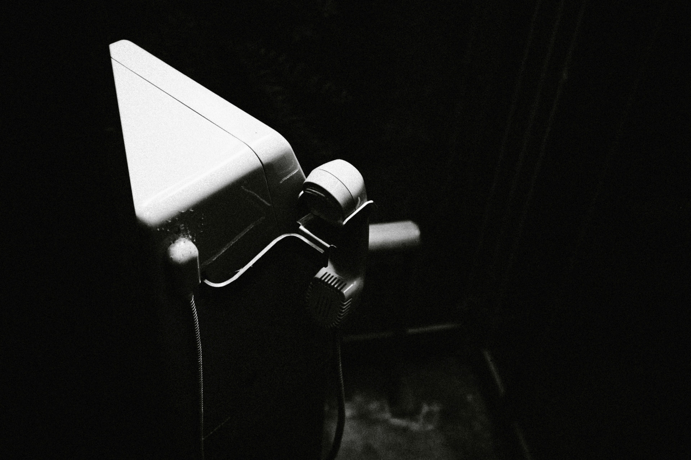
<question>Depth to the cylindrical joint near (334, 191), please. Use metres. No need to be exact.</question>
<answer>About 0.70 m.</answer>
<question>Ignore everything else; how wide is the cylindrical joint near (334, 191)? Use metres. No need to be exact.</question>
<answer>About 0.05 m.</answer>
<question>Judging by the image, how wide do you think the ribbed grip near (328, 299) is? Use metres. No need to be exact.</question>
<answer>About 0.06 m.</answer>
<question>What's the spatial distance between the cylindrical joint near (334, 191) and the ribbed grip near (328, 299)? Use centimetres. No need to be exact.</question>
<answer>About 12 cm.</answer>
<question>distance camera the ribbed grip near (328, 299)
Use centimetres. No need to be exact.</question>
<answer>About 76 cm.</answer>
